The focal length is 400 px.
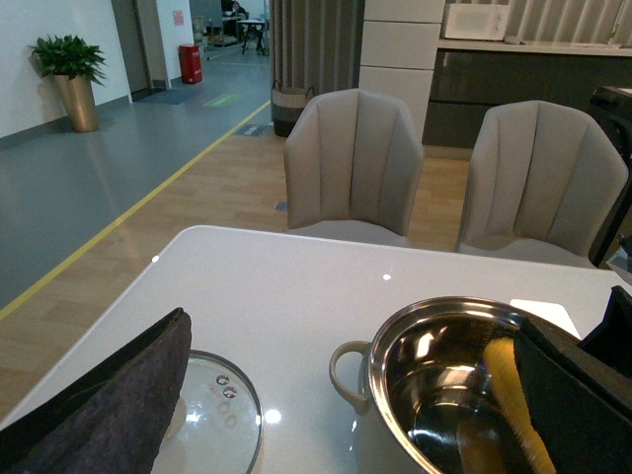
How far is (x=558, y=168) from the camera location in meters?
1.27

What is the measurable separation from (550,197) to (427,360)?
1.14 m

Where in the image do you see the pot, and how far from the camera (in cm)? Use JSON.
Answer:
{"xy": [425, 380], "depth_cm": 44.6}

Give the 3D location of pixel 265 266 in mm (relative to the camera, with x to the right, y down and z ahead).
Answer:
(-96, 45, 763)

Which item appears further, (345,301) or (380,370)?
(345,301)

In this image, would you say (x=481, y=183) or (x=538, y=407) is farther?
(x=481, y=183)

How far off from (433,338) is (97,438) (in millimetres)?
420

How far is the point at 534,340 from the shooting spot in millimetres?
92

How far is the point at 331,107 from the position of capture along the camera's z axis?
1365mm

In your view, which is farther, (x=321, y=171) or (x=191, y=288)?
(x=321, y=171)

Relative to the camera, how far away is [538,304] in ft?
2.23

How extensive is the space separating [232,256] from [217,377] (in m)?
0.31

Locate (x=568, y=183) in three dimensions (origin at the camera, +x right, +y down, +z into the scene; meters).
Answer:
(0.834, -0.196, 1.286)

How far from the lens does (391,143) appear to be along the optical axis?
135.8 cm

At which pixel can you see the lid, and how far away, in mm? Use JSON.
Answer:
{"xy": [212, 405], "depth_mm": 489}

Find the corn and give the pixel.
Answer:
(513,399)

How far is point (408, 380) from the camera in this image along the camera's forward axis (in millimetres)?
433

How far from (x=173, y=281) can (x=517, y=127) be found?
3.736 feet

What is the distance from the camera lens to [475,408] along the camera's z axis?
447 mm

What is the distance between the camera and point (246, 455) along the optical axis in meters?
0.43
